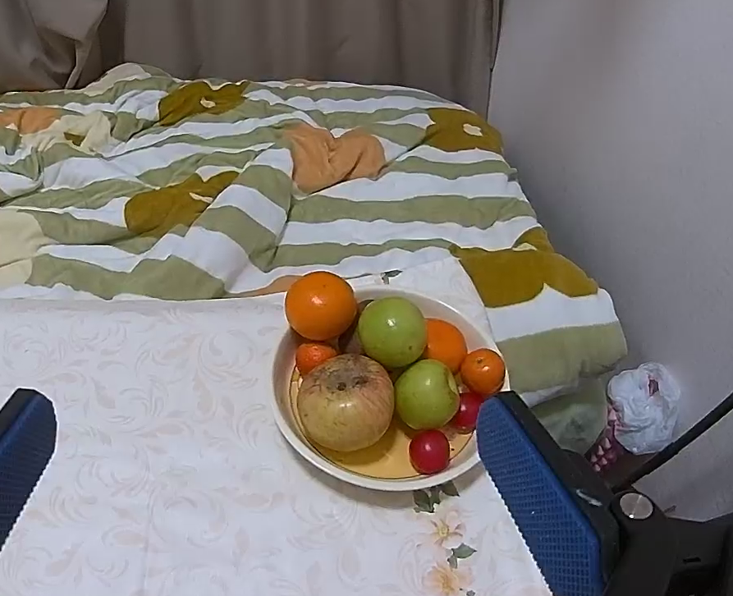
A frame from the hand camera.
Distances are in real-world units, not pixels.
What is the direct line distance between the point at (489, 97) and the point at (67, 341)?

134.7 cm

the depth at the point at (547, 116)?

112.1 cm

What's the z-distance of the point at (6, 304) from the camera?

43.9 cm

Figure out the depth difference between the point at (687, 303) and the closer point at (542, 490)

64.2 cm

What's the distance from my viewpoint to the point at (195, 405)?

39.8 cm

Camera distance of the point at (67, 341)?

41.7 cm

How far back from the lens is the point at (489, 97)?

140.0 cm

